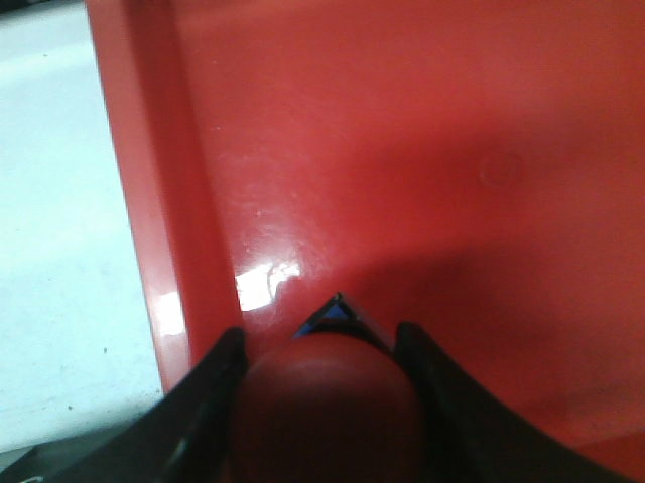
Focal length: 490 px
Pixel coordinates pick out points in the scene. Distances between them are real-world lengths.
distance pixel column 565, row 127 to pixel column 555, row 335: 8.2 centimetres
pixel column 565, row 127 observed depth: 19.8 centimetres
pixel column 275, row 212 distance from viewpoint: 19.8 centimetres
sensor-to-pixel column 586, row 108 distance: 19.9 centimetres
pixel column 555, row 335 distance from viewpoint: 19.4 centimetres
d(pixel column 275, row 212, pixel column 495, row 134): 9.3 centimetres
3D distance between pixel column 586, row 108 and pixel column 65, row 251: 21.5 centimetres
